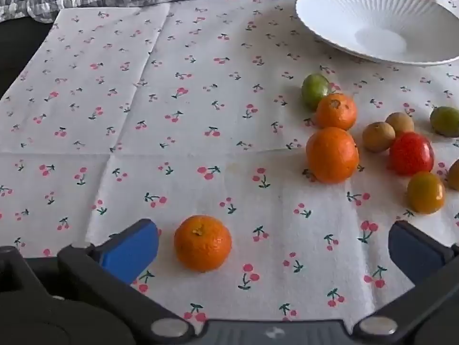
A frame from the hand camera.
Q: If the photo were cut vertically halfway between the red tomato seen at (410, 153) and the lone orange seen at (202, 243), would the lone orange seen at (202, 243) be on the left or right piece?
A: left
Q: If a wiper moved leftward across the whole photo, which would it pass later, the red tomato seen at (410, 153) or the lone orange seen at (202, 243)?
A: the lone orange
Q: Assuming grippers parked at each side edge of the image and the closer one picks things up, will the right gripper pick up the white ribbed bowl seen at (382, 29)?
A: yes
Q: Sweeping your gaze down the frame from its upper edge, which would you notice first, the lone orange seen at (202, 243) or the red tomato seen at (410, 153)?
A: the red tomato
